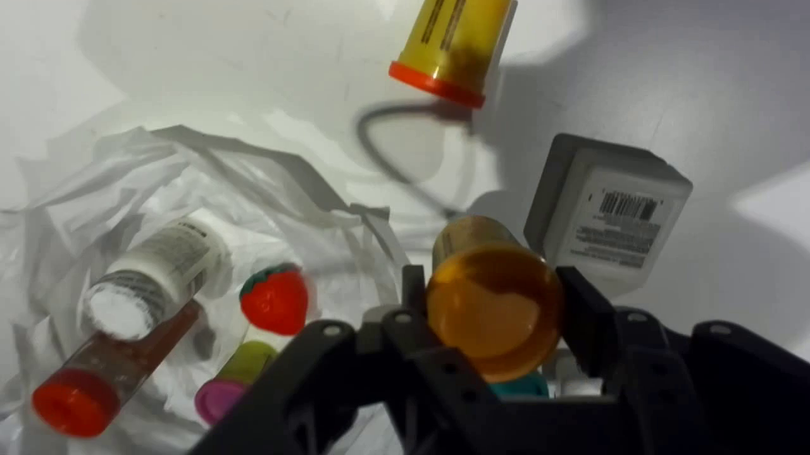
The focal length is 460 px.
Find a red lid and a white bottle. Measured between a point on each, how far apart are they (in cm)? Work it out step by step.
Red lid: pixel (77, 403), depth ≈ 26.2 cm
White bottle: pixel (155, 277), depth ≈ 26.8 cm
Gap in the image plane ≈ 8.2 cm
Depth gap = 26.8 - 26.2 = 0.6 cm
Total distance = sqrt(gap in the image plane^2 + depth gap^2) = sqrt(8.2^2 + 0.6^2) = 8.2 cm
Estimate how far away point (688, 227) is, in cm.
28.2
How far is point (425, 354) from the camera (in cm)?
10.1
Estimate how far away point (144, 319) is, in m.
0.259
